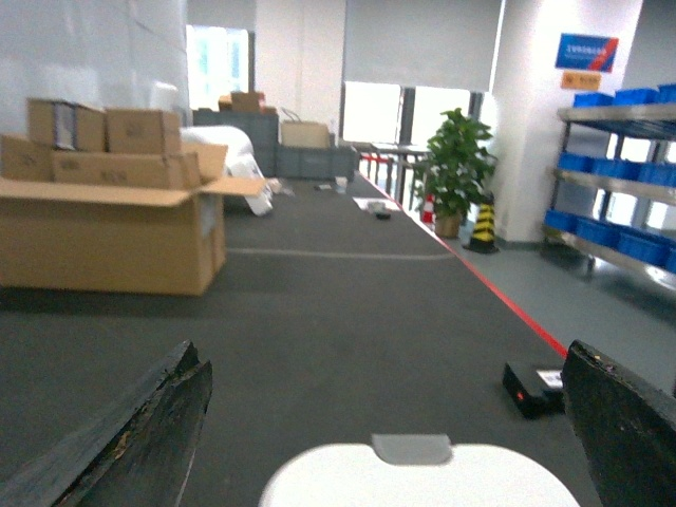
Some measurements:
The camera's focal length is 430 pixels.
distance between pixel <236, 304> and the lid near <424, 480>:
74cm
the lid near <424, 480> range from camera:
32cm
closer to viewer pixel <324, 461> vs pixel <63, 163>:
Pixel <324, 461>
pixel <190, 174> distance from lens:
108cm
